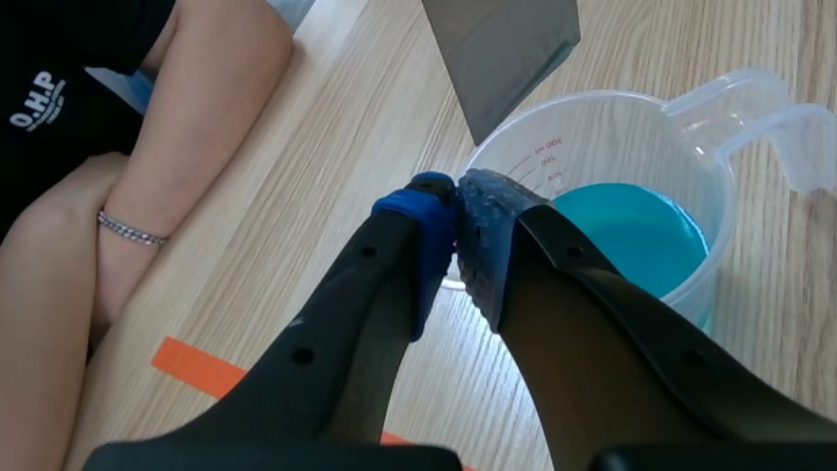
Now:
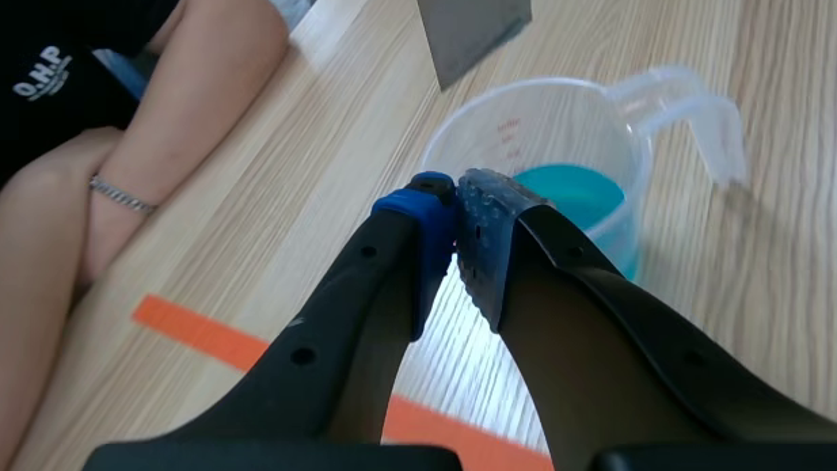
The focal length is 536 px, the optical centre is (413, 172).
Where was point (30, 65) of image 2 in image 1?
[25, 94]
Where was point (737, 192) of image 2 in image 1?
[821, 201]
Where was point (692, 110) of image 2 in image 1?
[780, 126]
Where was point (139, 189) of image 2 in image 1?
[147, 221]
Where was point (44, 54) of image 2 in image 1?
[37, 81]
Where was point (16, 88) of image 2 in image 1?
[13, 120]
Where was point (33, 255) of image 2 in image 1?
[42, 305]
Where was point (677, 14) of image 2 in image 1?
out of view
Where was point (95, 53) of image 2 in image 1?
[92, 72]
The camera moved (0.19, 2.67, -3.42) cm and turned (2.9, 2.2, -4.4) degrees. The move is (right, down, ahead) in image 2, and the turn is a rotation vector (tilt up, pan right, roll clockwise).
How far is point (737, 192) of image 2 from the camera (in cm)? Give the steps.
Same point in image 1: (821, 201)
Lens distortion: small
Without the rotation = (821, 201) rotated by (-2.9, -2.2, 4.4) degrees = (787, 257)
Parallax in y = 257 − 192 = 65 px
Pixels from centre = 257 − 172 = 85 px
Depth = (focal length × move down − pixels from centre × move ahead) / parallax = (536 × 2.67 − 85 × (-3.42)) / 65 = (1431.12 − (-290.7)) / 65 = 1721.82 / 65 = 26.5 cm
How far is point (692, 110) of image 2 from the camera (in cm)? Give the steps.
Same point in image 1: (780, 126)
Lens distortion: small
Without the rotation = (780, 126) rotated by (-2.9, -2.2, 4.4) degrees = (751, 181)
Parallax in y = 181 − 110 = 71 px
Pixels from centre = 181 − 172 = 9 px
Depth = (focal length × move down − pixels from centre × move ahead) / parallax = (536 × 2.67 − 9 × (-3.42)) / 71 = (1431.12 − (-30.78)) / 71 = 1461.9 / 71 = 20.6 cm
